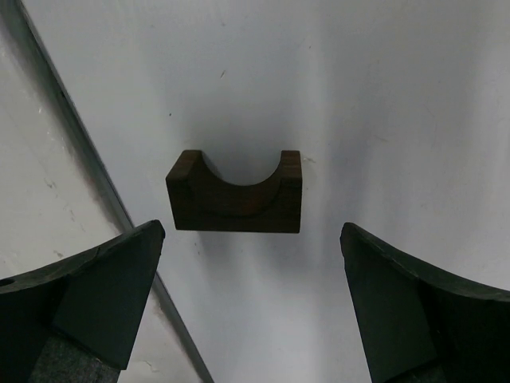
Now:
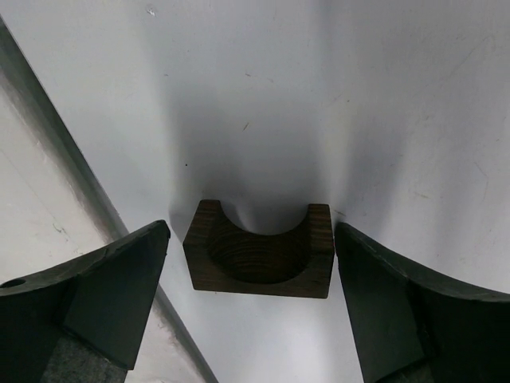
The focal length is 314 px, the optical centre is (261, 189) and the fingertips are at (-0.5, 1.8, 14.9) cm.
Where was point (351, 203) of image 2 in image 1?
[318, 147]
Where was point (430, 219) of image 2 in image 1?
[390, 162]
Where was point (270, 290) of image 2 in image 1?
[246, 225]
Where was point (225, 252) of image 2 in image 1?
[206, 193]
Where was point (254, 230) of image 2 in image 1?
[233, 180]
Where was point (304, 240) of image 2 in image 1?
[277, 179]
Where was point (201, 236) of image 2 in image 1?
[182, 172]
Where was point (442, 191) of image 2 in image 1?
[398, 133]
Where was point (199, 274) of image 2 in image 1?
[181, 212]
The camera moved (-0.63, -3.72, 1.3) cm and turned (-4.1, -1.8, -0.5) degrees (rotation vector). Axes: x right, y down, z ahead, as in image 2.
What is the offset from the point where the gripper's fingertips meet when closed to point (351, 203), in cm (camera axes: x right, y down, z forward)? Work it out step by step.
Same point in image 1: (318, 147)
Lens distortion: small
With the camera's turn undone = (318, 147) rotated by (4.1, 1.8, 0.5) degrees = (329, 124)
Disparity in y = 124 - 203 = -79 px
Pixels from centre = 124 - 189 = -65 px
Depth = (focal length * move down - pixels from centre * move ahead) / disparity = (314 * (-3.72) - (-65) * 1.3) / (-79) = (-1168.08 - (-84.5)) / (-79) = -1083.58 / (-79) = 13.7 cm
Right of the camera = (x - centre x) * depth / focal length = (351 - 261) * 13.7 / 314 = 3.9 cm
Down from the camera = (y - centre y) * depth / focal length = (203 - 189) * 13.7 / 314 = 0.6 cm
From the fingertips = (right, down, depth) - fingertips = (3.9, 0.6, 13.7) - (-0.5, 1.8, 14.9) = (4.4, -1.2, -1.2) cm
Between the fingers? maybe
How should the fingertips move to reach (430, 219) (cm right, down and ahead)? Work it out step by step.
Same point in image 1: (390, 162)
Lens distortion: small
With the camera's turn undone = (390, 162) rotated by (4.1, 1.8, 0.5) degrees = (403, 140)
Disparity in y = 140 - 219 = -79 px
Pixels from centre = 140 - 189 = -49 px
Depth = (focal length * move down - pixels from centre * move ahead) / disparity = (314 * (-3.72) - (-49) * 1.3) / (-79) = (-1168.08 - (-63.7)) / (-79) = -1104.38 / (-79) = 14.0 cm
Right of the camera = (x - centre x) * depth / focal length = (430 - 261) * 14.0 / 314 = 7.5 cm
Down from the camera = (y - centre y) * depth / focal length = (219 - 189) * 14.0 / 314 = 1.3 cm
From the fingertips = (right, down, depth) - fingertips = (7.5, 1.3, 14.0) - (-0.5, 1.8, 14.9) = (8.0, -0.5, -0.9) cm
Between the fingers? no
